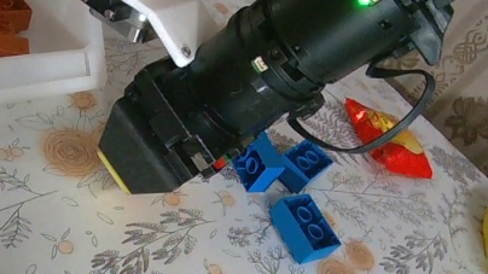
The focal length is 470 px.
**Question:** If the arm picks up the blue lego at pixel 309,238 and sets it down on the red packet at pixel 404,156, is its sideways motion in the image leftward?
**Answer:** No

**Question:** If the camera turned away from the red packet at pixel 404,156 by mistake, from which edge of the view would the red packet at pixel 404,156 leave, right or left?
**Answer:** Right

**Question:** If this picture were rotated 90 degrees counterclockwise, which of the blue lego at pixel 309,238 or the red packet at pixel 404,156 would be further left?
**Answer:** The red packet

